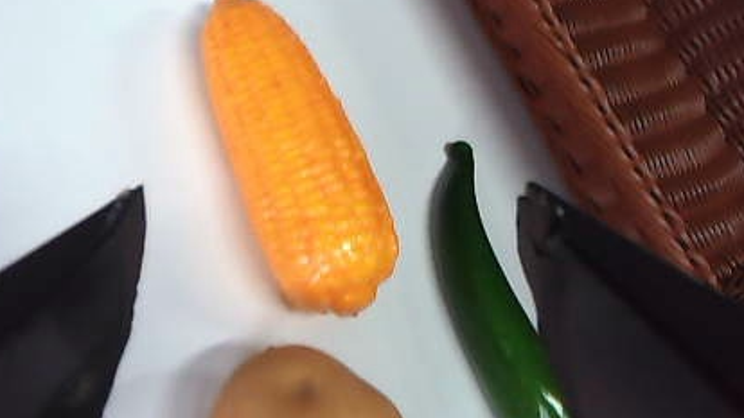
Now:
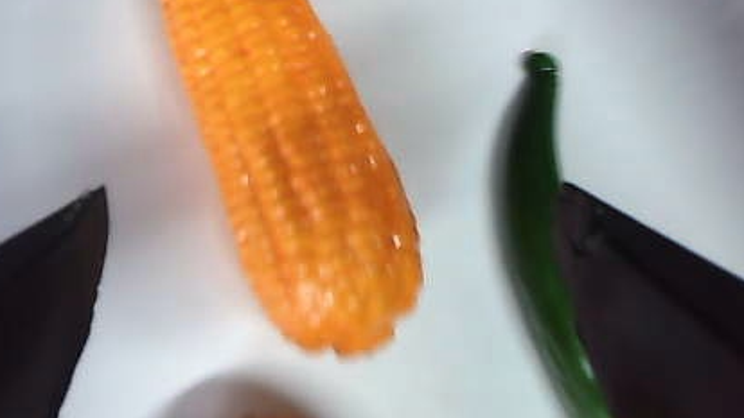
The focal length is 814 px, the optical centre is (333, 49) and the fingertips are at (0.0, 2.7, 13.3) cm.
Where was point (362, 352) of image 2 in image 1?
[352, 307]
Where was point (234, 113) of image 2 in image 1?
[269, 125]
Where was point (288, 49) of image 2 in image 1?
[307, 85]
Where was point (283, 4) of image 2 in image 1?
[303, 57]
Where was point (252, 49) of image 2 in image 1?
[282, 82]
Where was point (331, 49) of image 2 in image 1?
[332, 93]
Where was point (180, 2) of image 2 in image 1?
[229, 53]
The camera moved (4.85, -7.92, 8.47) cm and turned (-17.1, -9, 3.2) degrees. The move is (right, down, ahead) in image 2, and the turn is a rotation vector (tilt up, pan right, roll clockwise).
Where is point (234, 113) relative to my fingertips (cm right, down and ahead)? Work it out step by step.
Same point in image 1: (269, 125)
Lens distortion: small
Corrected for the turn = (269, 125) rotated by (17.1, 9, -3.2) degrees = (396, -121)
Disparity in y = -121 − 113 = -234 px
Pixels from centre = -121 − 49 = -170 px
Depth = (focal length × move down − pixels from centre × move ahead) / disparity = (814 × (-7.92) − (-170) × 8.47) / (-234) = (-6446.88 − (-1439.9)) / (-234) = -5006.98 / (-234) = 21.4 cm
Right of the camera = (x − centre x) × depth / focal length = (234 − 333) × 21.4 / 814 = -2.6 cm
Down from the camera = (y − centre y) × depth / focal length = (113 − 49) × 21.4 / 814 = 1.7 cm
Offset = (right, down, depth) − fingertips = (-2.6, 1.7, 21.4) − (0.0, 2.7, 13.3) = (-2.6, -1.0, 8.1) cm
Between the fingers? no
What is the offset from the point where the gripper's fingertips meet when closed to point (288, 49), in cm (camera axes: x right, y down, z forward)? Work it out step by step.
Same point in image 1: (307, 85)
Lens distortion: small
Corrected for the turn = (307, 85) rotated by (17.1, 9, -3.2) degrees = (433, -166)
Disparity in y = -166 − 49 = -215 px
Pixels from centre = -166 − 49 = -215 px
Depth = (focal length × move down − pixels from centre × move ahead) / disparity = (814 × (-7.92) − (-215) × 8.47) / (-215) = (-6446.88 − (-1821.05)) / (-215) = -4625.83 / (-215) = 21.5 cm
Right of the camera = (x − centre x) × depth / focal length = (288 − 333) × 21.5 / 814 = -1.2 cm
Down from the camera = (y − centre y) × depth / focal length = (49 − 49) × 21.5 / 814 = 0.0 cm
Offset = (right, down, depth) − fingertips = (-1.2, 0.0, 21.5) − (0.0, 2.7, 13.3) = (-1.2, -2.7, 8.2) cm
Between the fingers? no
